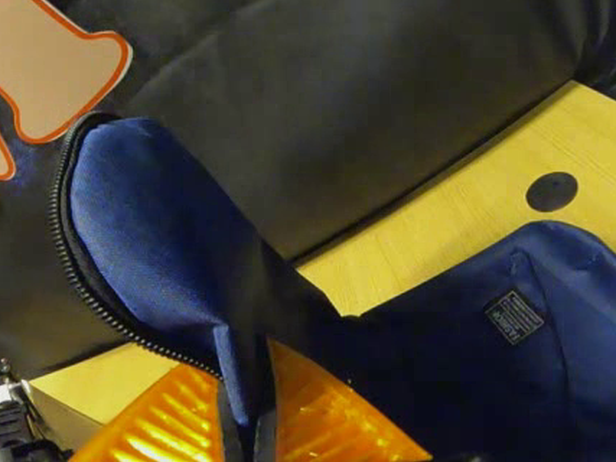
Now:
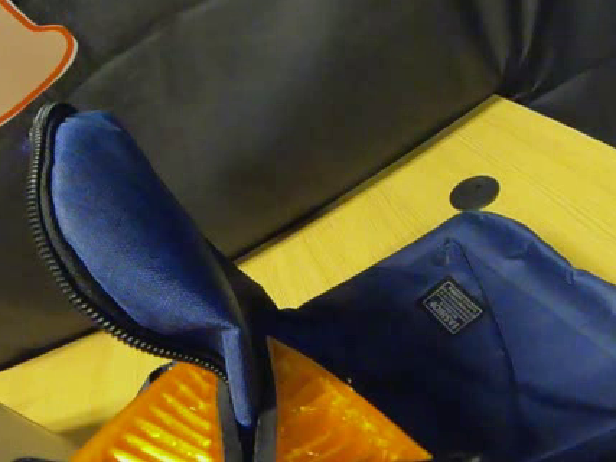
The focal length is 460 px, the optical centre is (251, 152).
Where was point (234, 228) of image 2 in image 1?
[298, 228]
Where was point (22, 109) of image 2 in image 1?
[82, 117]
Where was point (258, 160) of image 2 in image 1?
[329, 159]
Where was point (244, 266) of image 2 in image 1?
[305, 268]
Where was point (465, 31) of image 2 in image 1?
[538, 15]
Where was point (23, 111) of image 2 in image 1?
[83, 120]
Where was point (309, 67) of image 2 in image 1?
[377, 61]
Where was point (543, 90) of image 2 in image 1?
out of view
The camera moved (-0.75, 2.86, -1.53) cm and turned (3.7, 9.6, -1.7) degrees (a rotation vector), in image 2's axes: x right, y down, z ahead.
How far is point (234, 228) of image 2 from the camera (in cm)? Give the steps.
Same point in image 1: (298, 228)
Lens distortion: too large to triangulate
Depth ≈ 50.1 cm
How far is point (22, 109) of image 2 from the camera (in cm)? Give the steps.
Same point in image 1: (82, 117)
Lens distortion: too large to triangulate
Depth ≈ 38.1 cm
